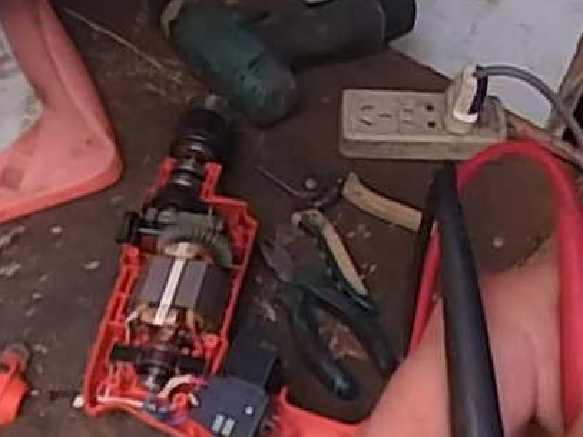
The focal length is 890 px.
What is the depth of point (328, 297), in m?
0.60
